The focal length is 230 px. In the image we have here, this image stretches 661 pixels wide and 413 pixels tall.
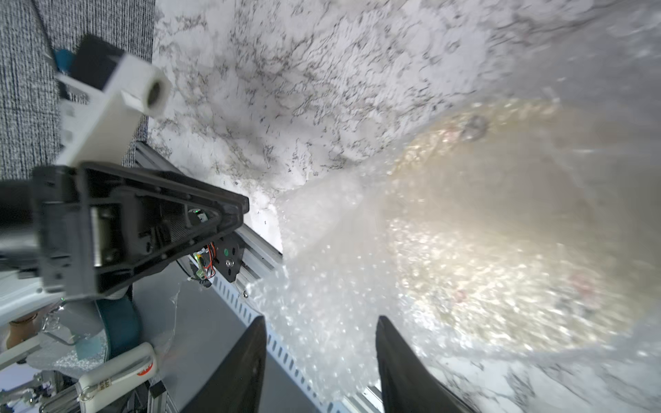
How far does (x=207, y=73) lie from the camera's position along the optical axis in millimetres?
362

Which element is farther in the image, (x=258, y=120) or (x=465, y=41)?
(x=258, y=120)

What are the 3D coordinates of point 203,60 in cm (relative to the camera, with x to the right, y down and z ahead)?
(-18.7, -20.6, 36.6)

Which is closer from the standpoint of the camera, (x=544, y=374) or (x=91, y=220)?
(x=91, y=220)

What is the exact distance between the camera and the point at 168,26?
1.367 ft

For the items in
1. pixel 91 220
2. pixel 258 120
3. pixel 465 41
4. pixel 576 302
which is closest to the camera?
pixel 91 220

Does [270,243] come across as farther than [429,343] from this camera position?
Yes

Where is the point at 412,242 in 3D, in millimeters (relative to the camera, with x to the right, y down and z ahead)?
(80, 35, 204)

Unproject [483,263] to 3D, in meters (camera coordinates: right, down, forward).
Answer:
(0.123, 0.045, 0.176)

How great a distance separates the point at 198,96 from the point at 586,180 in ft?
1.516

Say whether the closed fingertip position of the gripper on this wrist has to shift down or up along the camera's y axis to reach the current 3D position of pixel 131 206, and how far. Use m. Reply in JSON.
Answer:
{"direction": "up", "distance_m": 0.047}

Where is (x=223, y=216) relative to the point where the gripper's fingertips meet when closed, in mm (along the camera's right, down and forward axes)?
(-69, -40, 64)

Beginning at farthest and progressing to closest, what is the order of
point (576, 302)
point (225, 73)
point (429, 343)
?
point (225, 73), point (429, 343), point (576, 302)

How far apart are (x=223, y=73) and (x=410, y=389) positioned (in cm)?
39.3

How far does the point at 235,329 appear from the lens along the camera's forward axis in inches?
14.52

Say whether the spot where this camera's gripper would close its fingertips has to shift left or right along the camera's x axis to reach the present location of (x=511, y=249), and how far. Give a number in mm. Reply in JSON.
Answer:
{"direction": "right", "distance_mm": 136}

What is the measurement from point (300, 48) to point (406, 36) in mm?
118

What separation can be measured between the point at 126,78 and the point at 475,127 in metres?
0.242

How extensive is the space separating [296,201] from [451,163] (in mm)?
165

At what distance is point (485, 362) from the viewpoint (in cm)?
18.0

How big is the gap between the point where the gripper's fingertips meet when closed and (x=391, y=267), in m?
0.137

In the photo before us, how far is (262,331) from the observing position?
0.089 m

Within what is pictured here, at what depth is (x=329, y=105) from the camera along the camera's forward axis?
0.244 meters

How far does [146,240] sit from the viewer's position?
140 millimetres

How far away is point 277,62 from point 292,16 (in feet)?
0.155

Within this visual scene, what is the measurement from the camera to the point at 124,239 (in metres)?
0.132

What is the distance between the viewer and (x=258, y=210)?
31.7 cm
